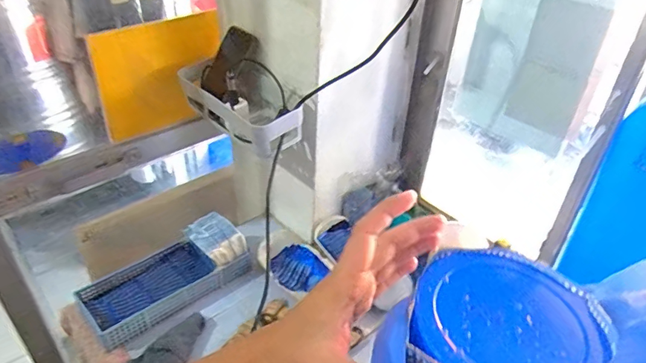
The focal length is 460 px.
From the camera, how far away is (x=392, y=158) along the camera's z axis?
0.97 metres

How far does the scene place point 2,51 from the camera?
148.2 cm

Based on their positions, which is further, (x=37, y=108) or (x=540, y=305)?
(x=37, y=108)

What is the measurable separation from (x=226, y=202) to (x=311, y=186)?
0.32 m

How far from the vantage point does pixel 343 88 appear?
2.557 feet

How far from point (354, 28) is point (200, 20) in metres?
0.31

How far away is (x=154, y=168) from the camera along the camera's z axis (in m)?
1.81

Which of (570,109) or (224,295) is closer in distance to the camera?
(570,109)

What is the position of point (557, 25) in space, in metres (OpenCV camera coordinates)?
(0.347, -0.232, 0.681)

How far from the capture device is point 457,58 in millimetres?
833

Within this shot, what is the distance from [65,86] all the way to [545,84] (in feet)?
5.21

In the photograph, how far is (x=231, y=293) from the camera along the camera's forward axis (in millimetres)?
874

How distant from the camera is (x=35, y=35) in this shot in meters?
1.51

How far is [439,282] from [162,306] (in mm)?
607

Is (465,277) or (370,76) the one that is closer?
(465,277)

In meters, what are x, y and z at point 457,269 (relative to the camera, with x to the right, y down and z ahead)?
(0.096, 0.063, 0.327)

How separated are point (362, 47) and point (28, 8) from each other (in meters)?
1.21

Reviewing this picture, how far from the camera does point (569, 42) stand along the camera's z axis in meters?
0.68

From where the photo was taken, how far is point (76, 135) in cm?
183.7

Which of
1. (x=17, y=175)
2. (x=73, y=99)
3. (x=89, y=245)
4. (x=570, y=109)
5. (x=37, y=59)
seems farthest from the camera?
(x=73, y=99)

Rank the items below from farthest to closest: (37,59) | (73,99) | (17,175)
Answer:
1. (73,99)
2. (37,59)
3. (17,175)

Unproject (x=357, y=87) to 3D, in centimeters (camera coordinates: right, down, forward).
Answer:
(6.0, -16.4, 80.2)

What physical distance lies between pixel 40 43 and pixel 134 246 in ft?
3.06
